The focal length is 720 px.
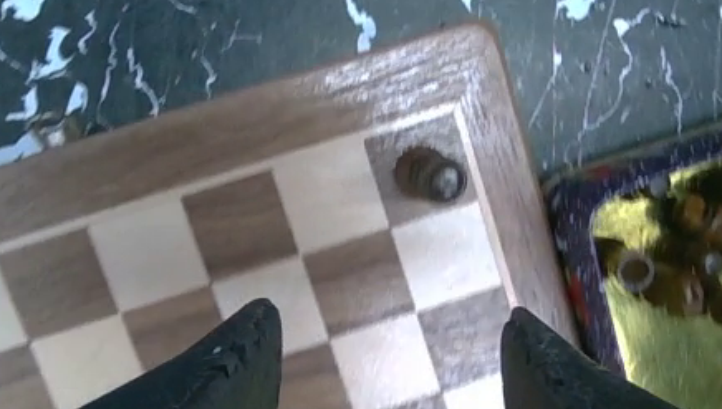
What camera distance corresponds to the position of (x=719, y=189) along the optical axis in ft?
0.816

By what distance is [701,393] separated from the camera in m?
0.268

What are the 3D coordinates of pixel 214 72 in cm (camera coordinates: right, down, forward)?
(-5.0, -4.6, 25.3)

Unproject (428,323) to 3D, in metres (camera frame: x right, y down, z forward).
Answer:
(0.023, 0.040, 0.240)

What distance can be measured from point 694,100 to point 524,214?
86 millimetres

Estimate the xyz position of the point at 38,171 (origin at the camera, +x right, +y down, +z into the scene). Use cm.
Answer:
(-10.0, -1.0, 22.9)

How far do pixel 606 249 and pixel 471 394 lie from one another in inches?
2.70

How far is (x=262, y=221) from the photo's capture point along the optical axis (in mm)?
234

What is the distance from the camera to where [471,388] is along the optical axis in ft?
0.796

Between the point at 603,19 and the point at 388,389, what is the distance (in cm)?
15.3

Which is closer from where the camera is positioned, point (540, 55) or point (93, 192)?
point (93, 192)

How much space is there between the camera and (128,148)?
0.230 m

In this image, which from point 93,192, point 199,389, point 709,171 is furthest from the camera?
point 709,171

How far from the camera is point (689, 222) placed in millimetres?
246

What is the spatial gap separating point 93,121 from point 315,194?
8.3cm

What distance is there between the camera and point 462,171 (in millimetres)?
233

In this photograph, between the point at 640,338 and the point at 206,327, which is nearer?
the point at 206,327

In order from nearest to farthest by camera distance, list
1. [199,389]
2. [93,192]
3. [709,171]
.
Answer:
[199,389] → [93,192] → [709,171]

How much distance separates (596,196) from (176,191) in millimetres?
131

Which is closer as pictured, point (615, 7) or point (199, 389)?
point (199, 389)

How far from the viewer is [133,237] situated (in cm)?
23.3

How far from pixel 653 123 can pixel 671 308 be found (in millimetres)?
72

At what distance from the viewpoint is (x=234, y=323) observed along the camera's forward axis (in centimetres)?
12.8
